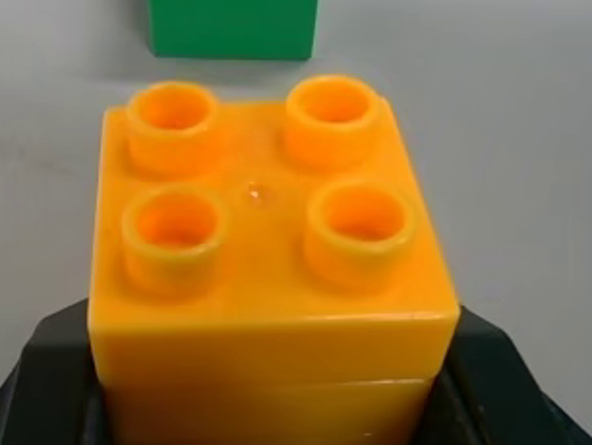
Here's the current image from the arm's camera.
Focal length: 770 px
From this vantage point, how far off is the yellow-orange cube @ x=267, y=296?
Somewhere near 0.069 m.

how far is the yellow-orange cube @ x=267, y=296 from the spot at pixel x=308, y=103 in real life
0.027 m

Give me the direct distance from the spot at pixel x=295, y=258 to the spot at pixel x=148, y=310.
Just about 0.015 m.

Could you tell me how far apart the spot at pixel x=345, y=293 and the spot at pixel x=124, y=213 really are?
About 0.021 m apart.

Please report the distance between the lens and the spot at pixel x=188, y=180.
Estimated at 0.080 m.

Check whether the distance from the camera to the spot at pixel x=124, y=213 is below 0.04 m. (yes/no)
No.

